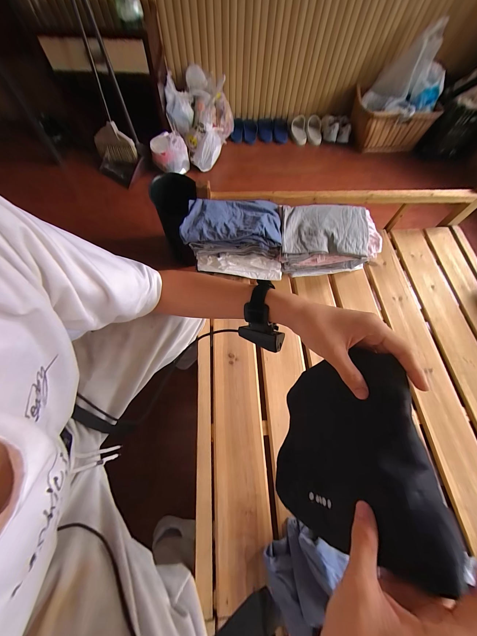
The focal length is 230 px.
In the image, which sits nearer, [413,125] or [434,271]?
[434,271]

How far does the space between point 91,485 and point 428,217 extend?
2106mm

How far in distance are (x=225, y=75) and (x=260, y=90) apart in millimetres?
250

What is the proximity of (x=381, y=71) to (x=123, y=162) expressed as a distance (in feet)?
6.46

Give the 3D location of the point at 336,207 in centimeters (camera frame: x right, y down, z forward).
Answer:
(29.2, -32.9, 68.6)

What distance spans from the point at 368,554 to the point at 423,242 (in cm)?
96.4

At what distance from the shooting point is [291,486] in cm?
32.9

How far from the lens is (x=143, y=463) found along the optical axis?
2.774 ft

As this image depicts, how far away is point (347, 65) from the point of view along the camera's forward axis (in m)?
1.61

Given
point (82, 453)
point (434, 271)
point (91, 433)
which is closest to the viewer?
point (82, 453)

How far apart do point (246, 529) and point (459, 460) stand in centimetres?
53.1

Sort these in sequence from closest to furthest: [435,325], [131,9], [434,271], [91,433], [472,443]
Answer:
[91,433]
[472,443]
[435,325]
[434,271]
[131,9]

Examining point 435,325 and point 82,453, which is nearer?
point 82,453

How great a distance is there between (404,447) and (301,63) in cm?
220.5

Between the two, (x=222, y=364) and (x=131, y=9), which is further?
(x=131, y=9)

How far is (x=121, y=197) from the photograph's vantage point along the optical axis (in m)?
1.40

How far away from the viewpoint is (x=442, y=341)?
68.2 cm

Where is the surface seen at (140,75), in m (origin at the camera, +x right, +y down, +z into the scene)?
(-0.531, -1.322, 1.251)

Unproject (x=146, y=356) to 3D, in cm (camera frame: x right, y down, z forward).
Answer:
(-18.5, 7.7, 46.2)

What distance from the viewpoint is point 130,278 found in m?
0.32

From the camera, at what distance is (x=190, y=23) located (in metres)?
1.20

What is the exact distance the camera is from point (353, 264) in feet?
2.38

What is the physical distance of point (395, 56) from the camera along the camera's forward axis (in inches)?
64.42
